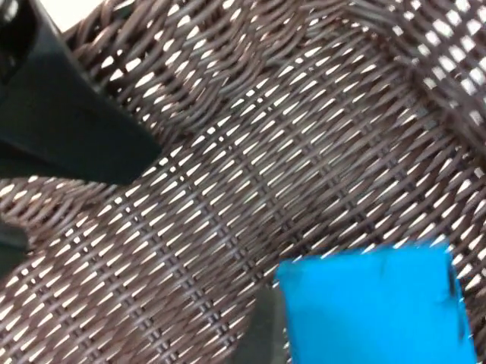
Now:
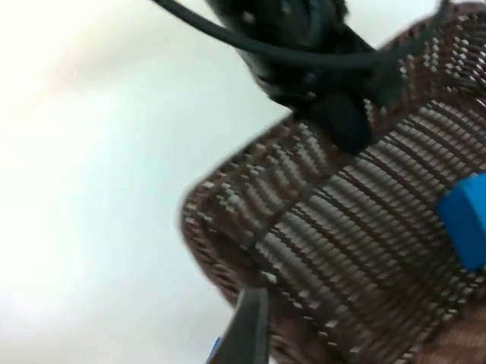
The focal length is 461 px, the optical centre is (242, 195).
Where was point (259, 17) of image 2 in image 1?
out of view
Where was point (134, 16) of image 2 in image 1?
out of view
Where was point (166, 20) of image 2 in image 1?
out of view
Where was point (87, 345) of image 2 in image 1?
out of view
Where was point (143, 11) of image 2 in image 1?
out of view
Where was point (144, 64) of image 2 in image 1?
out of view
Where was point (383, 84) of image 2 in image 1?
moved
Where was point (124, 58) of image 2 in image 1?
out of view
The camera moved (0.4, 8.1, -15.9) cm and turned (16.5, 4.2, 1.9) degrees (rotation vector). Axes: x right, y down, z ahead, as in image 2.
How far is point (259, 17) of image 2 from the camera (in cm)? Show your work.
Match in image 1: out of view, so can't triangulate
Depth by eye ≈ 26.1 cm
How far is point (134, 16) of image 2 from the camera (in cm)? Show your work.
Match in image 1: out of view, so can't triangulate
Depth by eye ≈ 56.2 cm
